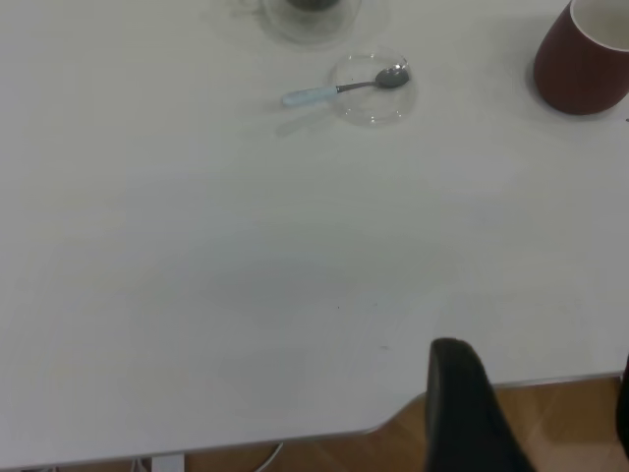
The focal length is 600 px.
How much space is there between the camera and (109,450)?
0.438 metres

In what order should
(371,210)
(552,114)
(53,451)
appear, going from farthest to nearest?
(552,114), (371,210), (53,451)

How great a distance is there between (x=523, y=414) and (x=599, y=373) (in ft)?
3.001

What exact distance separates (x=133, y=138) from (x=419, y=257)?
0.908ft

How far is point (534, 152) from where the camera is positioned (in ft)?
1.844

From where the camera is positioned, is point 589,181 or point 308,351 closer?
point 308,351

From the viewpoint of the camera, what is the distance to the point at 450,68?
0.599 metres

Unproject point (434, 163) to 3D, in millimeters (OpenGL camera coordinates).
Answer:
(104, 73, -552)

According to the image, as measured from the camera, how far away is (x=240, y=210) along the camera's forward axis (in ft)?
1.712

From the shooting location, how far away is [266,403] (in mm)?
457

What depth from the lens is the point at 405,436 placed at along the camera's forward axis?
1253mm

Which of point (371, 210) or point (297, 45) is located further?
point (297, 45)

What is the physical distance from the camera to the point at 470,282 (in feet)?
1.659

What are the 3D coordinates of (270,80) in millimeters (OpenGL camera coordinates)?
(-49, 157, -582)

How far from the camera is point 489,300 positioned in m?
0.500

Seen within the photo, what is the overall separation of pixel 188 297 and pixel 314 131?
0.194 meters

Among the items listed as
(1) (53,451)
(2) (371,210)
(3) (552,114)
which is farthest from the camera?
(3) (552,114)

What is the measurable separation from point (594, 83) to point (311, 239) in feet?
0.941

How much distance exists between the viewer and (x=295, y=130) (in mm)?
559

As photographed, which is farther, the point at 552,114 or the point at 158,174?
the point at 552,114

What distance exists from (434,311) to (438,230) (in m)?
0.074

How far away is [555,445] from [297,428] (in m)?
1.042

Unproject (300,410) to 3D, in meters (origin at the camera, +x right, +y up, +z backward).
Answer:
(-0.016, -0.127, -0.456)
